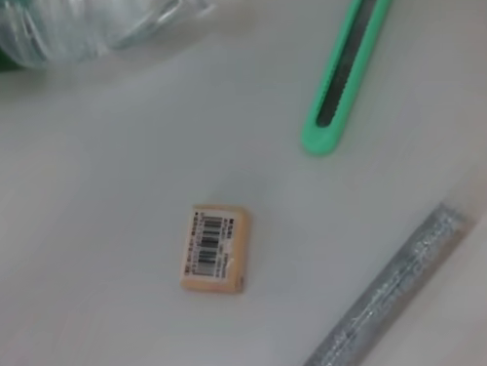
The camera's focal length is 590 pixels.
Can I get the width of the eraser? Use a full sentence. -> The eraser is approximately 2.3 centimetres in width.
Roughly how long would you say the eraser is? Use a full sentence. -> The actual length of the eraser is close to 3.3 centimetres.
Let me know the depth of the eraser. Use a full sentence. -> Along the camera's viewing axis, the eraser is 22.4 centimetres out.
